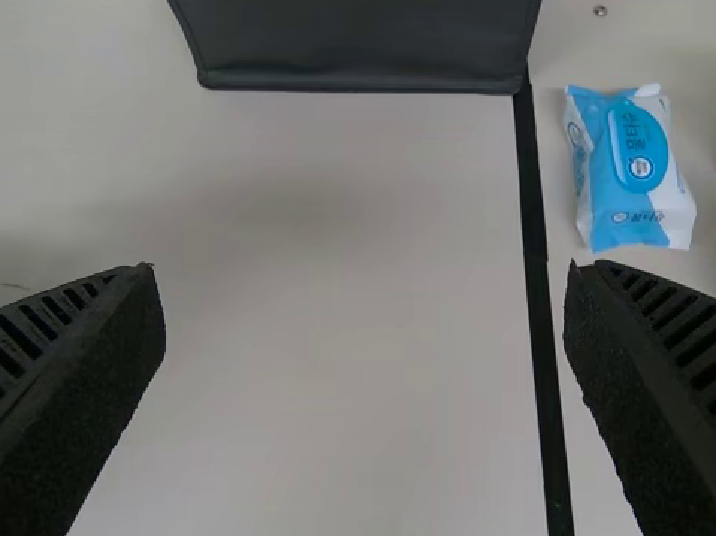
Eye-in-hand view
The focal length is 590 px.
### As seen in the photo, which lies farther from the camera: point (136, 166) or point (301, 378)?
Point (136, 166)

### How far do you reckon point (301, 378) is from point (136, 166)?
Around 239 millimeters

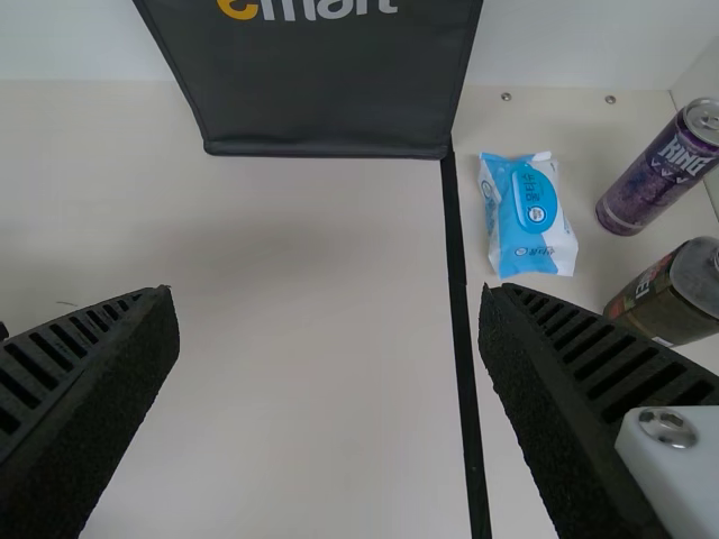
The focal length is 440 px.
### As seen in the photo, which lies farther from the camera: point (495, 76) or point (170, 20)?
Point (495, 76)

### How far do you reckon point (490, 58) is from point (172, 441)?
Around 570 millimeters

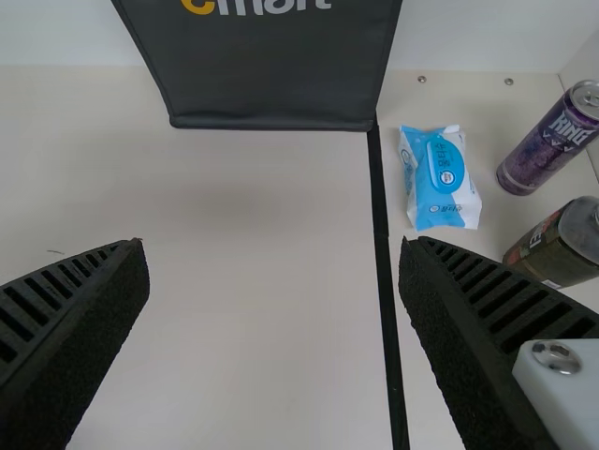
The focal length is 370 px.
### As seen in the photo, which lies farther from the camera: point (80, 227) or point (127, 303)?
Point (80, 227)

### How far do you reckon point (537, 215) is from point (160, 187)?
Around 510 millimeters

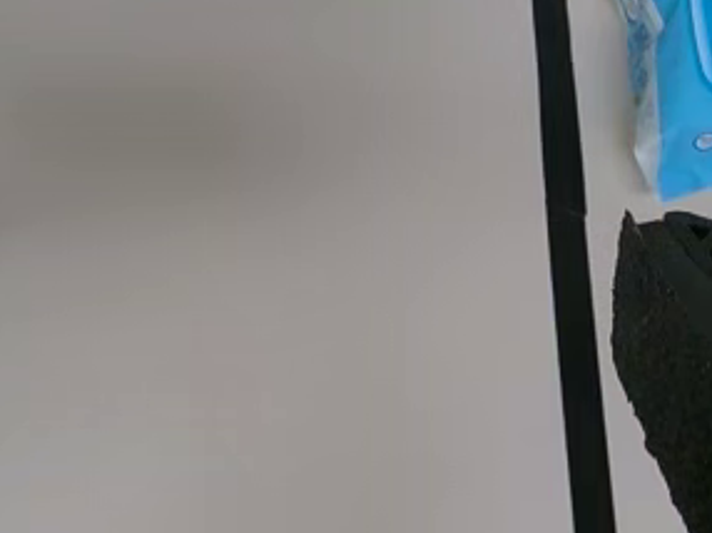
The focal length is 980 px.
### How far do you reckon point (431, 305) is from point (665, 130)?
Around 133 millimeters

